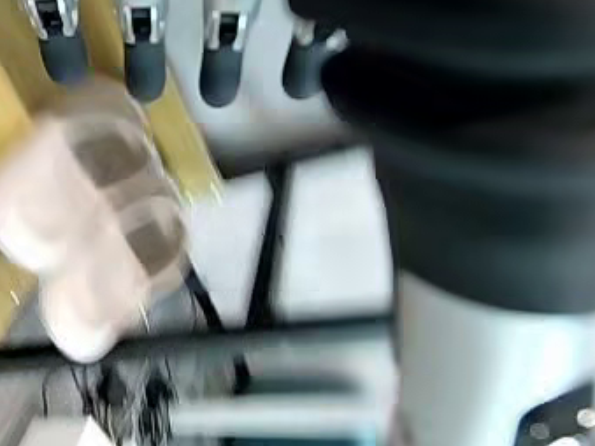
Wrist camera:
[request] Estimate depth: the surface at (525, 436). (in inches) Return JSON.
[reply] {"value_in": 9.0}
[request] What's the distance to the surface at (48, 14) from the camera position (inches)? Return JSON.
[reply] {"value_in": 4.9}
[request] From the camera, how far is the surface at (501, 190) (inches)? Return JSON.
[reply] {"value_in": 5.3}
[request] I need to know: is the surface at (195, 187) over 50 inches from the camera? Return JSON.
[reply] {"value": false}
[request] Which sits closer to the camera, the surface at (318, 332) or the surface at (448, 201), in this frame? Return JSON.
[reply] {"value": "surface at (448, 201)"}
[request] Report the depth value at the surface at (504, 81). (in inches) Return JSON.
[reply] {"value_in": 4.7}
